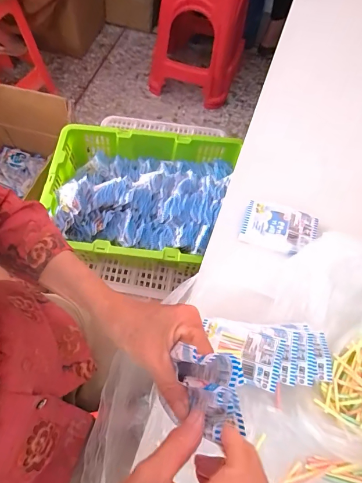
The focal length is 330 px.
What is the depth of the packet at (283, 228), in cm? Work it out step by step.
Edges: (244, 214), (317, 237)
Real size ≈ 11.5 cm
Size in the image = √((317 - 244)² + (237 - 214)²) = 77 px
Distance = focal length · real size / size in the image = 330 · 11.5 / 77 = 49.3 cm
